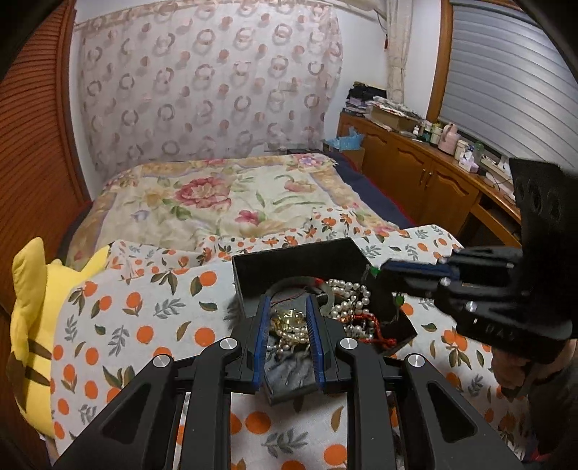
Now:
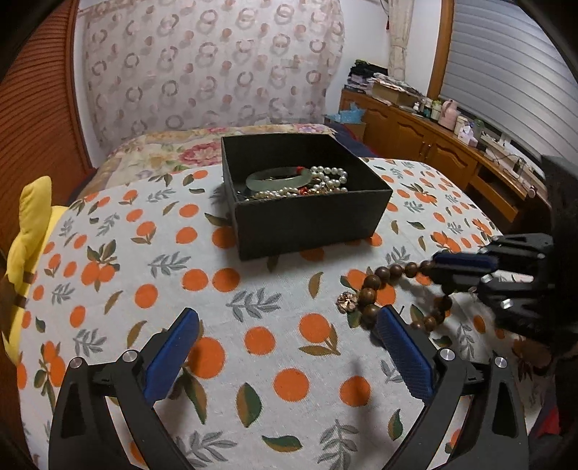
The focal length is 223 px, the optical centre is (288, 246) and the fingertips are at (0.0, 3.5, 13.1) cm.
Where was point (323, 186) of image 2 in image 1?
[344, 308]
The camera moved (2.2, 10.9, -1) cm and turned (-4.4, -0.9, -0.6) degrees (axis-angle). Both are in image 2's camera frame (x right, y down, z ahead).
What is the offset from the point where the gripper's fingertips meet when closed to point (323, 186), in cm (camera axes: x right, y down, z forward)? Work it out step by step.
In image 1: (344, 308)
Lens distortion: small
With the camera's turn undone = (344, 308) rotated by (4.4, 0.9, 0.6) degrees = (346, 291)
Shift in y = 291 - 186 = 105 px
Pixels from centre = 291 - 246 = 45 px
Depth = (focal length * move down - pixels from centre * move ahead) / shift = (223 * 10.9 - 45 * (-1)) / 105 = (2430.7 - (-45)) / 105 = 2475.7 / 105 = 23.6 cm
Right of the camera ~ 3.8 cm
Down from the camera ~ -6.6 cm
From the fingertips = (right, down, depth) - fingertips = (3.8, -6.6, 23.6) - (0.0, 3.5, 13.1) = (3.8, -10.1, 10.5) cm
Between the fingers? no
